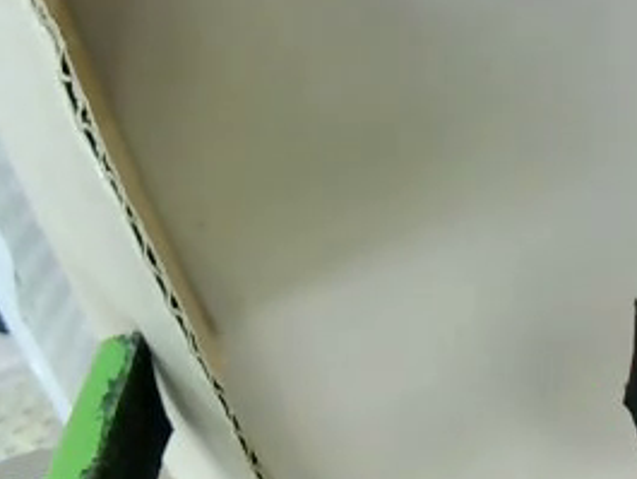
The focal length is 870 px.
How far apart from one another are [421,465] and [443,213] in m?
0.110

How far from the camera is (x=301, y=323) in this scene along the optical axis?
0.329 metres

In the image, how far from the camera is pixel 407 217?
0.315m

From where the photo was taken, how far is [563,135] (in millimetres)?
304

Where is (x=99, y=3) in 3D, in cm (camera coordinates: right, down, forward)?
(-7.7, -8.0, 28.9)

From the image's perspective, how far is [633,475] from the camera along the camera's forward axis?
0.356 metres

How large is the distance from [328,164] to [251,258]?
45 mm

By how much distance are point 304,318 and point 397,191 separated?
0.199ft

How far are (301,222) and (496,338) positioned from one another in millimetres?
88

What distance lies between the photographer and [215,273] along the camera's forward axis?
12.70 inches

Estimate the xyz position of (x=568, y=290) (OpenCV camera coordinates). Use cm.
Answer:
(9.5, 2.0, 32.5)

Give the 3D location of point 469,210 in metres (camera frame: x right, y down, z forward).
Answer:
(0.055, -0.010, 0.314)

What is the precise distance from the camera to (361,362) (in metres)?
0.335

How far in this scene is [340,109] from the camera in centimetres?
30.1

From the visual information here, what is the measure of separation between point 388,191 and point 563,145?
0.216 ft

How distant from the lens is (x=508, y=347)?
33.3cm

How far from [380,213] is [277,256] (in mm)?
41

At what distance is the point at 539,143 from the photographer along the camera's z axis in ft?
1.000
